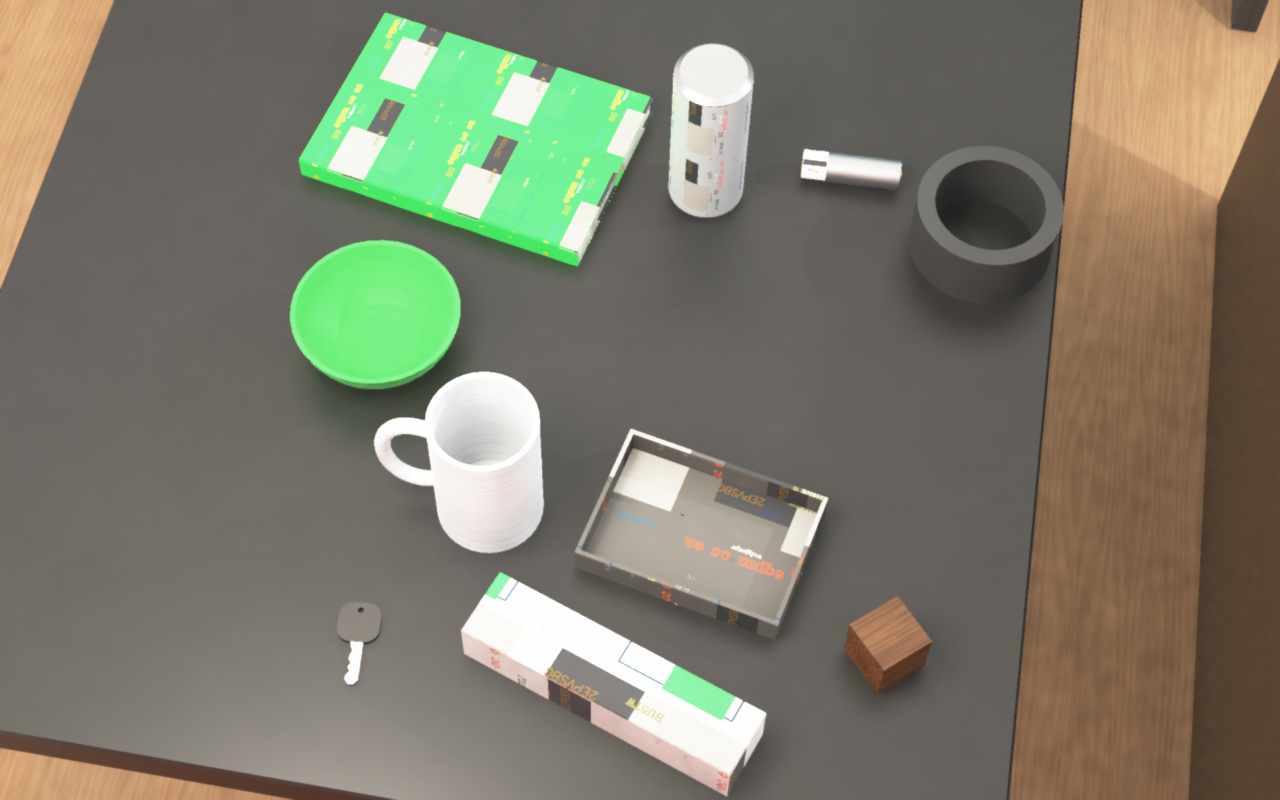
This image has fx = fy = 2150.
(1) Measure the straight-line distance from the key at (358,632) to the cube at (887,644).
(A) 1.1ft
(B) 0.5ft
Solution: A
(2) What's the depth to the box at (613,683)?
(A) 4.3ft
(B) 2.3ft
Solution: A
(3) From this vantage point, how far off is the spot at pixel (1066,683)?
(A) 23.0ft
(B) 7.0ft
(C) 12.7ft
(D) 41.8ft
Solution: B
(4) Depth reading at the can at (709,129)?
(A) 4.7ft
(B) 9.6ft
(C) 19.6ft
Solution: A
